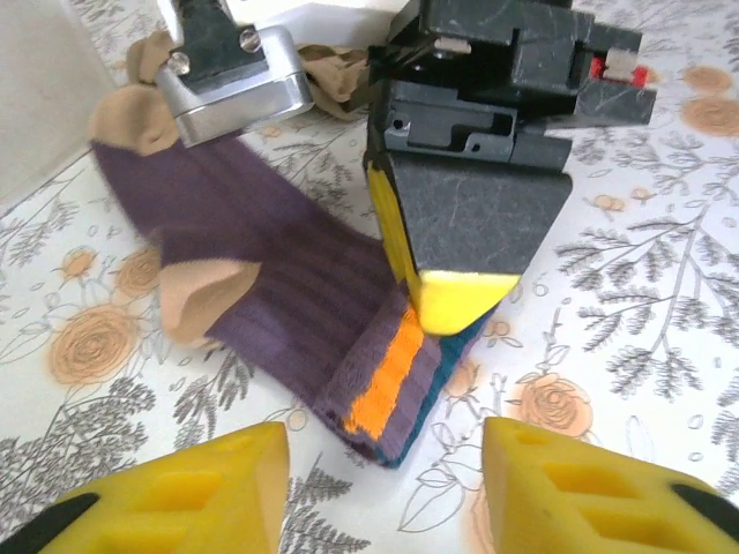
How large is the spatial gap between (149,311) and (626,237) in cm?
23.2

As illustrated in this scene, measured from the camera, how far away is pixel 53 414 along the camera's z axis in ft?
0.603

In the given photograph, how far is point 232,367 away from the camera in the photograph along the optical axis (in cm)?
19.1

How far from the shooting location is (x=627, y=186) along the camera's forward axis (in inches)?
9.32

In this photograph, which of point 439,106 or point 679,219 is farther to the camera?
point 679,219

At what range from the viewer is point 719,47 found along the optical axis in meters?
0.307

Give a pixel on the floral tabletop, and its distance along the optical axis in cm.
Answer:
(647, 289), 19.9 cm

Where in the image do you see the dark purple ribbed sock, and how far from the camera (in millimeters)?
(266, 266), 204 millimeters

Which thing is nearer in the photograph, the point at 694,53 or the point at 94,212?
the point at 94,212

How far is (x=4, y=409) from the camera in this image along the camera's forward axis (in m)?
0.187

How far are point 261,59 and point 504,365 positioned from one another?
14.1cm

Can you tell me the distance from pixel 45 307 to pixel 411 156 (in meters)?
0.197

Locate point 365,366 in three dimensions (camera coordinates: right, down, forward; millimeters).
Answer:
(-3, 29, 147)

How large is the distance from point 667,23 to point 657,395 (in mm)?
304

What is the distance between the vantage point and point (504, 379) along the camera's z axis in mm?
180

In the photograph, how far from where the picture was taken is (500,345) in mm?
188

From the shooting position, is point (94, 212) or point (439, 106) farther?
point (94, 212)

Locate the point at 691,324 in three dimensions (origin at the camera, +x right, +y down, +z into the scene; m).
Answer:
(0.134, 0.020, 0.187)

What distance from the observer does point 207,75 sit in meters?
0.120
